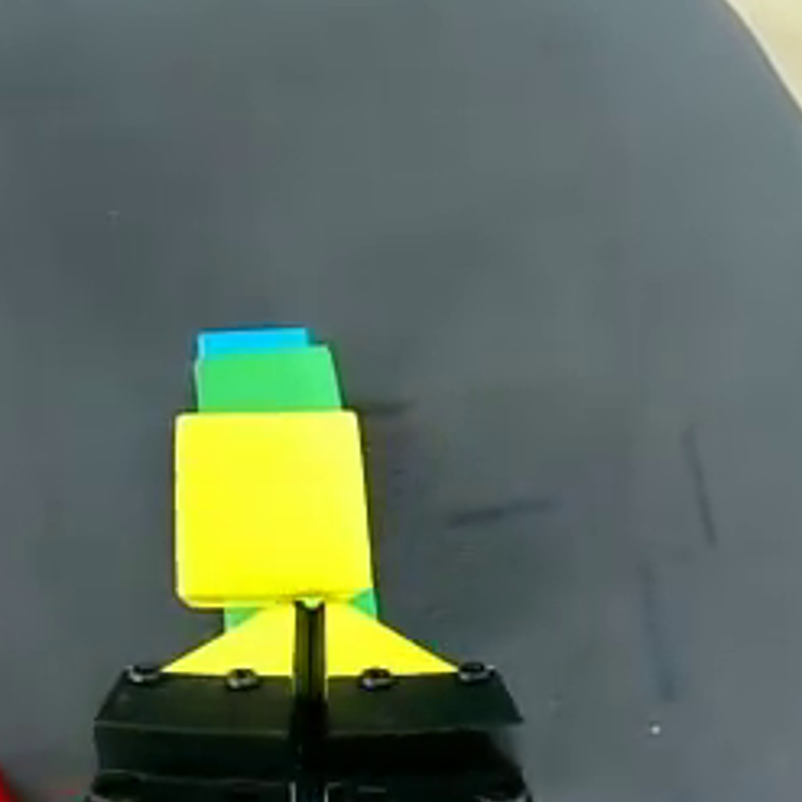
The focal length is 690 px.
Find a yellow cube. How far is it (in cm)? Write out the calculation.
Position in the image: (267, 478)
Edges: (176, 509), (365, 509)
Size in the image = 365 - 176 = 189 px
Physical size: about 2.9 cm
Depth = focal length * physical size / size in the image = 690 * 2.9 / 189 = 10.6 cm
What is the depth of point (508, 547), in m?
0.189
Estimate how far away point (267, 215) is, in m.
0.232
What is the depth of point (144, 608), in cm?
17.2
